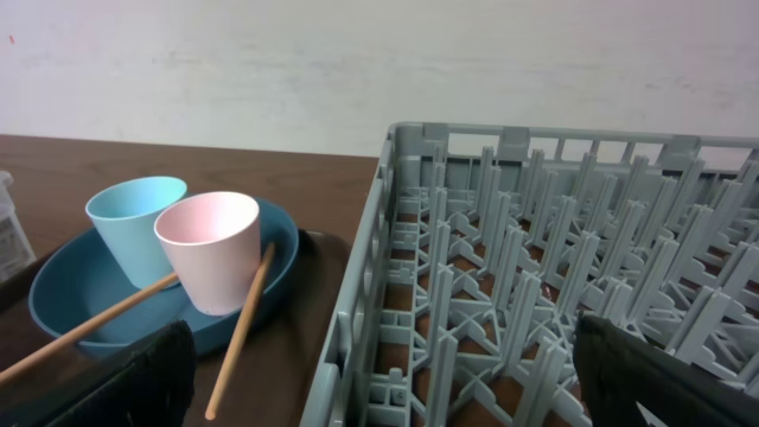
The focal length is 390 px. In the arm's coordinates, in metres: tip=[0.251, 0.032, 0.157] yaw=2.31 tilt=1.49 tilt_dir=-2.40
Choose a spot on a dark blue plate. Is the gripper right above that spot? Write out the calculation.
Dark blue plate: pixel (80, 285)
Spot straight below the gripper: below the image
Gap right in the image ≈ -0.252 m
Gap up in the image ≈ 0.182 m
Image right, in the arm's axes = (cos(yaw), sin(yaw)) = (cos(2.31), sin(2.31)) = (-0.674, 0.739)
Image up, in the arm's axes = (-sin(yaw), cos(yaw)) = (-0.739, -0.674)
Move = gap right × image right + gap up × image up = -0.252 × (-0.674, 0.739) + 0.182 × (-0.739, -0.674) = (0.035, -0.309) m
Target = tip + move = (0.251, 0.032) + (0.035, -0.309) = (0.286, -0.277) m
Distance to move = √(0.035² + (-0.309)²) = 0.311 m
Lined up (within 0.02 m)? 0.311 ≥ 0.02, so no
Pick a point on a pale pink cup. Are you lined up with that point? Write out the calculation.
Pale pink cup: pixel (209, 225)
Spot straight below the gripper: below the image
Gap right in the image ≈ -0.145 m
Gap up in the image ≈ 0.215 m
Image right, in the arm's axes = (cos(yaw), sin(yaw)) = (cos(2.31), sin(2.31)) = (-0.674, 0.739)
Image up, in the arm's axes = (-sin(yaw), cos(yaw)) = (-0.739, -0.674)
Move = gap right × image right + gap up × image up = -0.145 × (-0.674, 0.739) + 0.215 × (-0.739, -0.674) = (-0.061, -0.252) m
Target = tip + move = (0.251, 0.032) + (-0.061, -0.252) = (0.190, -0.220) m
Distance to move = √((-0.061)² + (-0.252)²) = 0.259 m
Lined up (within 0.02 m)? 0.259 ≥ 0.02, so no
